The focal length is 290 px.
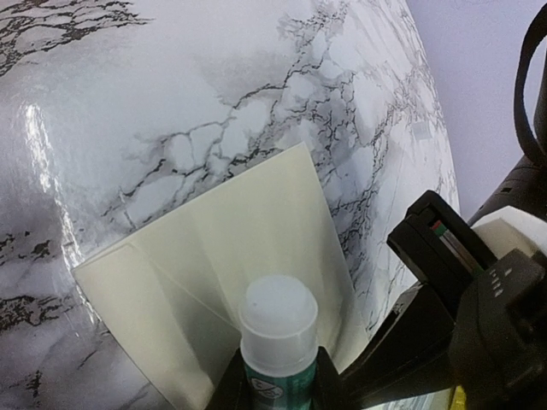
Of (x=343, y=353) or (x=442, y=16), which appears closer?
(x=343, y=353)

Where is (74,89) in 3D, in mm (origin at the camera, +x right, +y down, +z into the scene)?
(-56, -33, 61)

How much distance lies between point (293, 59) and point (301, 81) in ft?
0.041

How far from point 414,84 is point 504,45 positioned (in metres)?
0.332

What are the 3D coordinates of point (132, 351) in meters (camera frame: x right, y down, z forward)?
(-0.042, 0.040, 0.068)

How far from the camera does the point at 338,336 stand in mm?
144

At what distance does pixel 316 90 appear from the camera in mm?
146

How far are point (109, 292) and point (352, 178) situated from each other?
5.51 inches

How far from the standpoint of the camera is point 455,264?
0.316ft

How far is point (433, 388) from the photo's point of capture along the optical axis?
90 millimetres

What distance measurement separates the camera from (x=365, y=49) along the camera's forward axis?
20.9cm

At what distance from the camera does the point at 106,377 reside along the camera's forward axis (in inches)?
2.42

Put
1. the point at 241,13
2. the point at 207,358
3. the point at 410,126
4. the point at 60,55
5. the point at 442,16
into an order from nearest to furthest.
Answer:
the point at 60,55 < the point at 207,358 < the point at 241,13 < the point at 410,126 < the point at 442,16

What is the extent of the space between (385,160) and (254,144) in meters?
0.135

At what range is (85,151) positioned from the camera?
6.4 cm

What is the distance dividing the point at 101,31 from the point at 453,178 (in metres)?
0.570

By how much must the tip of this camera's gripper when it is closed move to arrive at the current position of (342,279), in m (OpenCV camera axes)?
(0.033, -0.016, 0.057)

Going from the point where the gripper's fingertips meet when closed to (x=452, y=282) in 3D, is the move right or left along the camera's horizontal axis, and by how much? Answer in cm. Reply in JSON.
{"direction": "right", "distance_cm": 6.5}

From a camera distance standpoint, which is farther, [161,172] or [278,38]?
[278,38]

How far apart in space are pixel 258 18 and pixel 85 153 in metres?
0.101

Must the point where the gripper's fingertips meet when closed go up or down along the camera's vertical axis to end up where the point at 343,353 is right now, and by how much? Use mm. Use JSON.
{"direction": "down", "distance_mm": 27}

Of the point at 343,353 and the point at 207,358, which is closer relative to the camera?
the point at 207,358

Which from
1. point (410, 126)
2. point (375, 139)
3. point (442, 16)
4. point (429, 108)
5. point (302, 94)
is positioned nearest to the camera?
point (302, 94)

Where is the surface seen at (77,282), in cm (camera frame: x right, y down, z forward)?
(-5.2, 1.8, 6.0)

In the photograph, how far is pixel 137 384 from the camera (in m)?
0.068

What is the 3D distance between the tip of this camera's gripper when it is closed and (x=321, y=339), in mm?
45

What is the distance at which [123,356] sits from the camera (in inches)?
2.61
